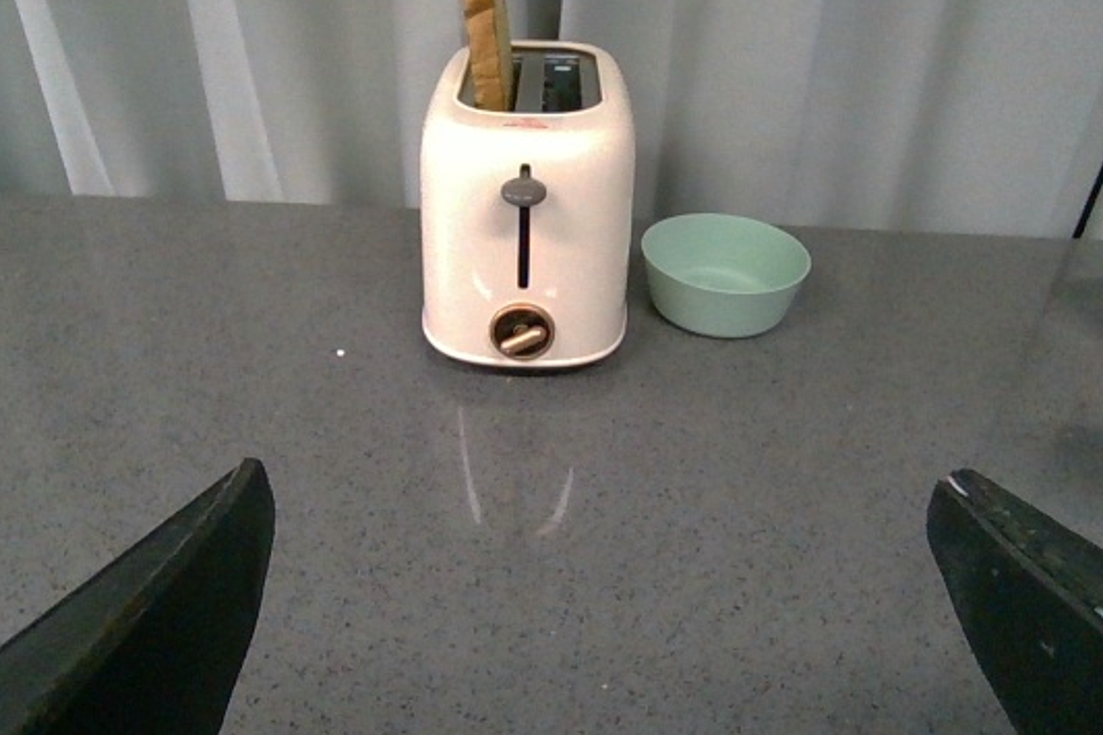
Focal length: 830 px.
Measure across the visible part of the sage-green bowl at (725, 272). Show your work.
Physical span ≈ 11.1 cm
Edge pixels: (648, 275), (806, 275)
Apparent span = 806 - 648 = 158 px
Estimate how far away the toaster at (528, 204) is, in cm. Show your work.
Physical span ≈ 12.2 cm
Edge pixels: (421, 204), (630, 204)
Apparent span = 630 - 421 = 209 px
Distance = focal length · physical span / apparent span = 830 · 12.2 / 209 = 48.4 cm
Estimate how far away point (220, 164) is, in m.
0.756
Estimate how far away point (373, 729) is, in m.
0.328
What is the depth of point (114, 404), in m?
0.509
